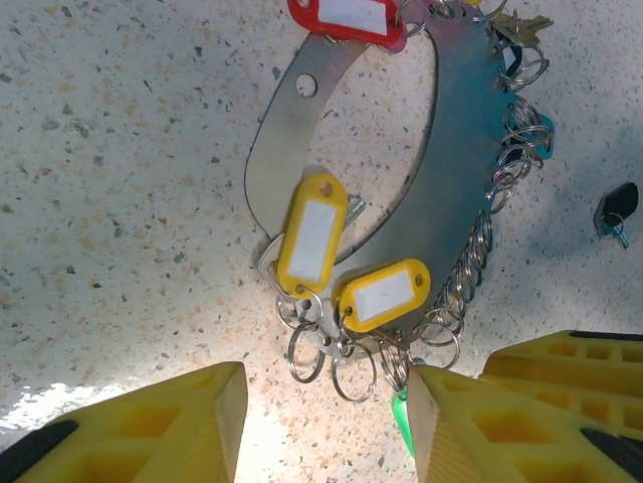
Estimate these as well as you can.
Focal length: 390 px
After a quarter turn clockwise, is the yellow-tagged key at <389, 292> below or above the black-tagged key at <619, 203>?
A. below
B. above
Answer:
B.
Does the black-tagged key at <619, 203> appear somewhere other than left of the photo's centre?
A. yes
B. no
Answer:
A.
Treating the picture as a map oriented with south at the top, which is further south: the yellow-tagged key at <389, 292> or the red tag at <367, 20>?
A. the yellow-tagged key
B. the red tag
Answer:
B.
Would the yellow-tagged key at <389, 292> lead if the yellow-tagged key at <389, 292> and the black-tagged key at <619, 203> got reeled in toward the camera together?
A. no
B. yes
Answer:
B.
